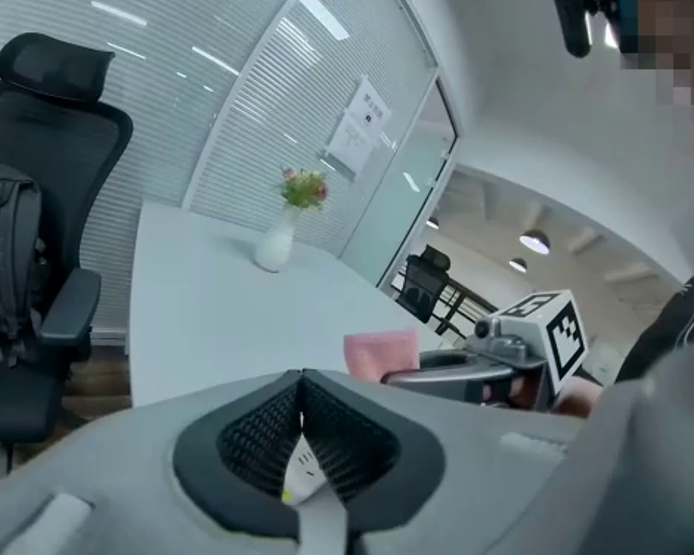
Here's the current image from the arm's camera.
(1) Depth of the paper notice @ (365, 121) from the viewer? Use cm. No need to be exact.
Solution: 113 centimeters
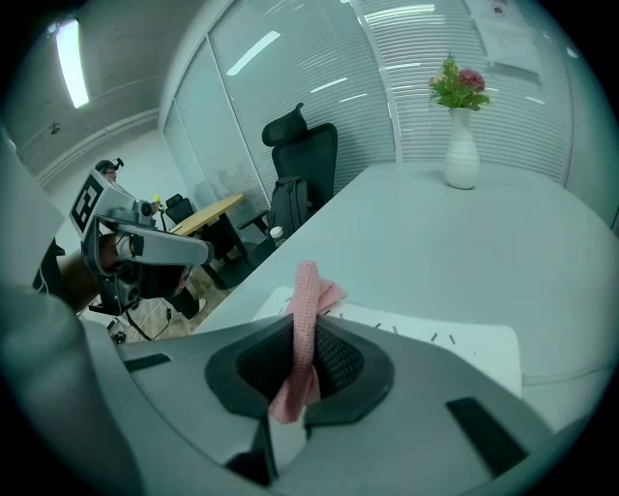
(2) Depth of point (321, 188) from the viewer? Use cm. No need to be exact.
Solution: 80 centimeters
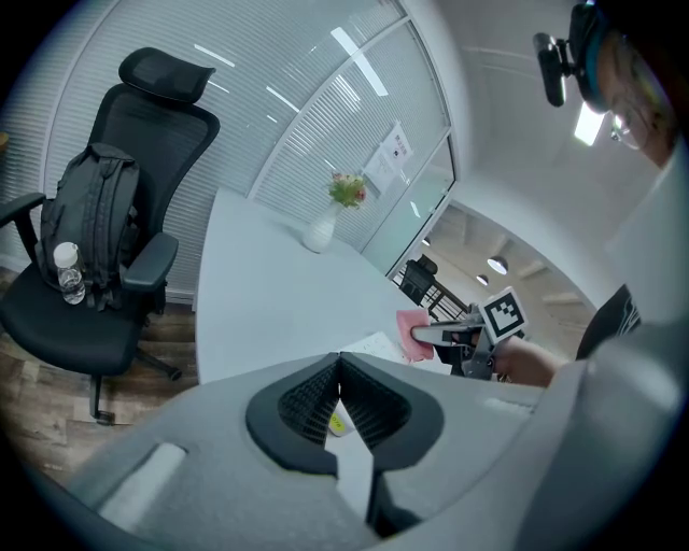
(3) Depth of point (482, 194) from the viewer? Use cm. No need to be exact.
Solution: 181 centimeters
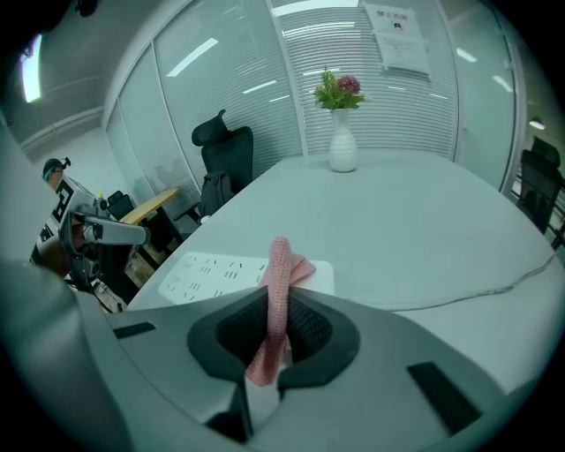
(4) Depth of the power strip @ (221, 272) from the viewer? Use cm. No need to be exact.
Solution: 15 centimeters
